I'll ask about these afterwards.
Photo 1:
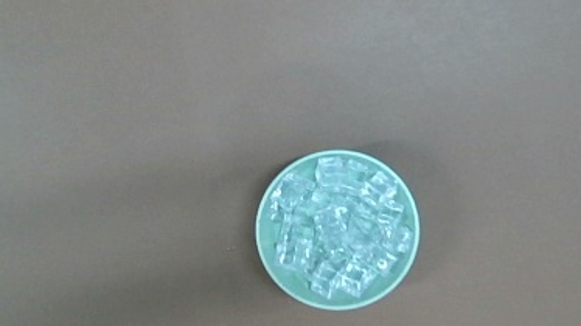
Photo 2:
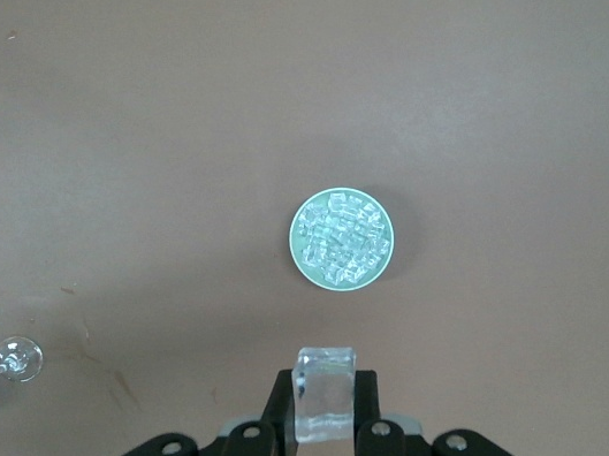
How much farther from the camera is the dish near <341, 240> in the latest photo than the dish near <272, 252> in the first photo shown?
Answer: 0.084 m.
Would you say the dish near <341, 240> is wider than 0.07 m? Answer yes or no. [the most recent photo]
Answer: Yes.
